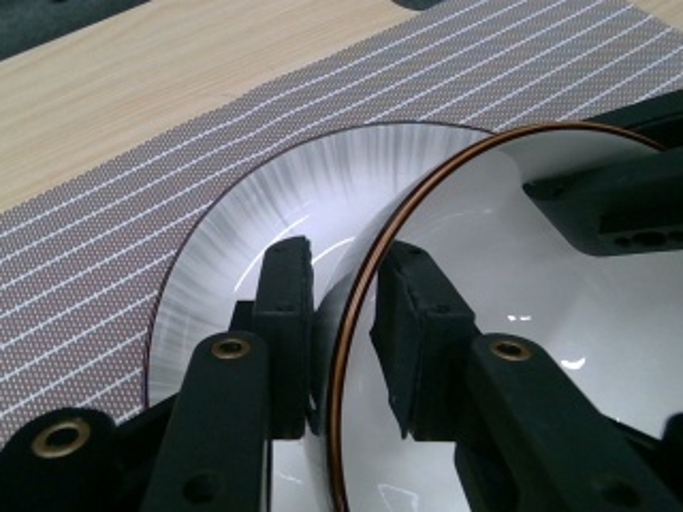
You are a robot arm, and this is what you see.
Out of the surface at x=643, y=344 and the plate @ x=216, y=276, closest to the camera is the surface at x=643, y=344.
Out of the surface at x=276, y=124 and the surface at x=506, y=180, closest to the camera is the surface at x=506, y=180.
Out of the surface at x=541, y=225 and the surface at x=383, y=165, closest to the camera is the surface at x=541, y=225.
Out of the surface at x=562, y=225 and the surface at x=538, y=233, closest to the camera is the surface at x=562, y=225.
